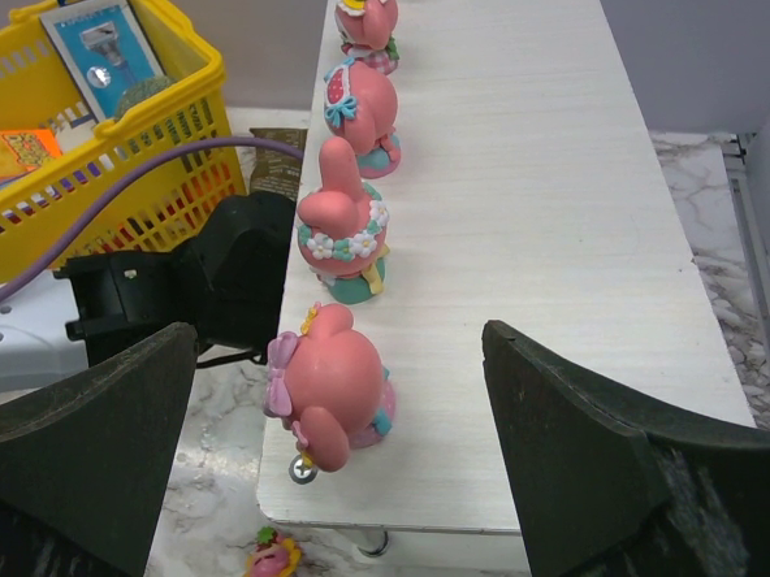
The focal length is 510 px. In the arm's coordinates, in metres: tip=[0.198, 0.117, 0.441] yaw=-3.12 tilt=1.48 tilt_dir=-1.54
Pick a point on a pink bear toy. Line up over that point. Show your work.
Pink bear toy: at (329, 389)
Where the gripper would land: (369, 425)
Gap right in the picture ~ -0.007 m
Gap up in the picture ~ -0.005 m, after correcting for the viewing angle (in raw pixels, the point is above the landing spot)
Picture right, in the arm's axes = (cos(yaw), sin(yaw)) = (cos(-3.12), sin(-3.12)) = (-1.000, -0.022)
Picture up, in the arm's axes = (-sin(yaw), cos(yaw)) = (0.022, -1.000)
Move = gap right * picture right + gap up * picture up = -0.007 * (-1.000, -0.022) + (-0.005) * (0.022, -1.000) = (0.007, 0.005) m
Goal = tip + move = (0.198, 0.117) + (0.007, 0.005) = (0.205, 0.122) m
Distance to move = sqrt(0.007**2 + 0.005**2) = 0.009 m
Lined up to begin with (within 0.02 m)? 0.009 < 0.02, so yes
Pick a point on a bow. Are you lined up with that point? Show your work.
Bow: at (282, 346)
Where the gripper would land: (369, 425)
Gap right in the picture ~ -0.024 m
Gap up in the picture ~ 0.012 m
Picture right, in the arm's axes = (cos(yaw), sin(yaw)) = (cos(-3.12), sin(-3.12)) = (-1.000, -0.022)
Picture up, in the arm's axes = (-sin(yaw), cos(yaw)) = (0.022, -1.000)
Move = gap right * picture right + gap up * picture up = -0.024 * (-1.000, -0.022) + 0.012 * (0.022, -1.000) = (0.024, -0.011) m
Goal = tip + move = (0.198, 0.117) + (0.024, -0.011) = (0.222, 0.106) m
Distance to move = sqrt(0.024**2 + (-0.011)**2) = 0.026 m
Lined up (within 0.02 m)? 0.026 >= 0.02, so no
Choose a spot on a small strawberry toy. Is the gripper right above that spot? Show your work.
Small strawberry toy: at (277, 556)
Where the gripper would land: (369, 425)
Gap right in the picture ~ -0.118 m
Gap up in the picture ~ -0.020 m
Picture right, in the arm's axes = (cos(yaw), sin(yaw)) = (cos(-3.12), sin(-3.12)) = (-1.000, -0.022)
Picture up, in the arm's axes = (-sin(yaw), cos(yaw)) = (0.022, -1.000)
Move = gap right * picture right + gap up * picture up = -0.118 * (-1.000, -0.022) + (-0.020) * (0.022, -1.000) = (0.118, 0.023) m
Goal = tip + move = (0.198, 0.117) + (0.118, 0.023) = (0.316, 0.140) m
Distance to move = sqrt(0.118**2 + 0.023**2) = 0.120 m
Lined up (within 0.02 m)? 0.120 >= 0.02, so no
